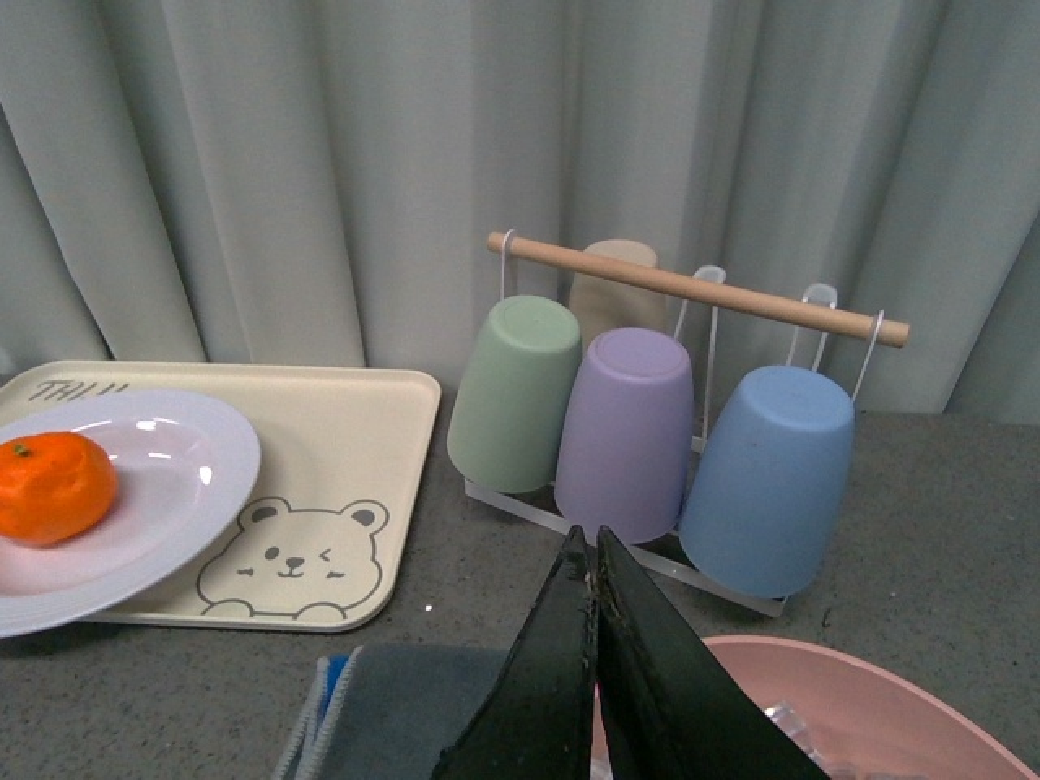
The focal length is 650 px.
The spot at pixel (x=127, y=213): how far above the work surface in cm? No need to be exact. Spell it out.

seventeen centimetres

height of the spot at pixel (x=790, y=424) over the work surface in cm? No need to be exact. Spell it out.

sixteen centimetres

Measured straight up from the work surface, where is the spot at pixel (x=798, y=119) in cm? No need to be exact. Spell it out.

twenty-four centimetres

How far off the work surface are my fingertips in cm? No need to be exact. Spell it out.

twenty-five centimetres

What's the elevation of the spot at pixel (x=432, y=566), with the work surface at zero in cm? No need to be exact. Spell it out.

zero centimetres

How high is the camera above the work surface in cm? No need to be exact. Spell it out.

thirty-three centimetres

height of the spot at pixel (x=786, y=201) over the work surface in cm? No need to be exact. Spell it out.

eighteen centimetres

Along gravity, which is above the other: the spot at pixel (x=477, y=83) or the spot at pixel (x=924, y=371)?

the spot at pixel (x=477, y=83)

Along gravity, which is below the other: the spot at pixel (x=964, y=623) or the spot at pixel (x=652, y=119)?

the spot at pixel (x=964, y=623)

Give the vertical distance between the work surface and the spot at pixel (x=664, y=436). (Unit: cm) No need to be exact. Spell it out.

thirteen centimetres

